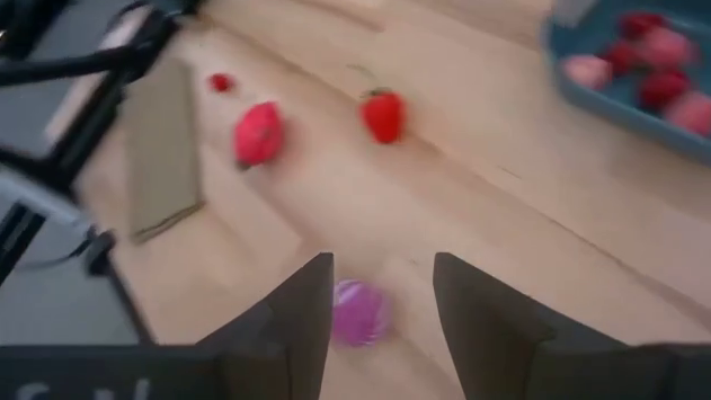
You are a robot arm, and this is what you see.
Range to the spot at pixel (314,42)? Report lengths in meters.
Maybe 0.414 meters.

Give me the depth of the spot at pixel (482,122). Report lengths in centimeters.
Maybe 29.9 centimeters.

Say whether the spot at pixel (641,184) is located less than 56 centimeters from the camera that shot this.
Yes

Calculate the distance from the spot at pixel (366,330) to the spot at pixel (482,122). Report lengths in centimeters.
About 18.8 centimeters, straight-line.

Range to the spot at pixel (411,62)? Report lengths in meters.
About 0.347 meters.

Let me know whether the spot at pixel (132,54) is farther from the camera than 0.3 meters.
Yes

